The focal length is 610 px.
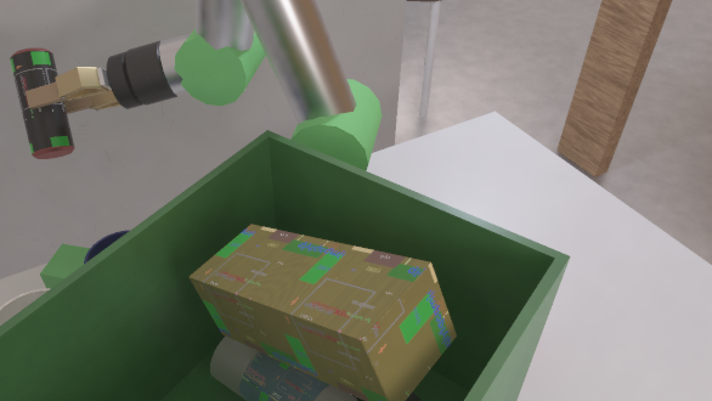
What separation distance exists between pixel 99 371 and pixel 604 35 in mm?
1716

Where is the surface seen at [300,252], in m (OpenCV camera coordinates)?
(-0.044, 0.041, 0.489)

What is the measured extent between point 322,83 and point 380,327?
1.044ft

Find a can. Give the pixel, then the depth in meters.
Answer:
[45, 118], 0.727 meters

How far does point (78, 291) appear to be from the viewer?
0.46 meters

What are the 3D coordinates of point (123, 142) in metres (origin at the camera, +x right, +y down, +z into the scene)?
(-0.406, -0.102, 1.036)

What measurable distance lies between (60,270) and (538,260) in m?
0.52

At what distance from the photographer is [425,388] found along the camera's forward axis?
0.64 m

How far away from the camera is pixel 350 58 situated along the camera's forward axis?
3.915 ft

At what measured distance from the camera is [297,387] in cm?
56.5

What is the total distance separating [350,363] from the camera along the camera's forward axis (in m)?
0.41

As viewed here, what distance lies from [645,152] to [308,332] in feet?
6.52

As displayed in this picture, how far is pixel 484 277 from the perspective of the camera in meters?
0.54

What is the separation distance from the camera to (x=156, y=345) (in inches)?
22.43

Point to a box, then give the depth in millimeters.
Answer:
(329, 310), 413 millimeters

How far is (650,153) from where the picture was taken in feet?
6.99
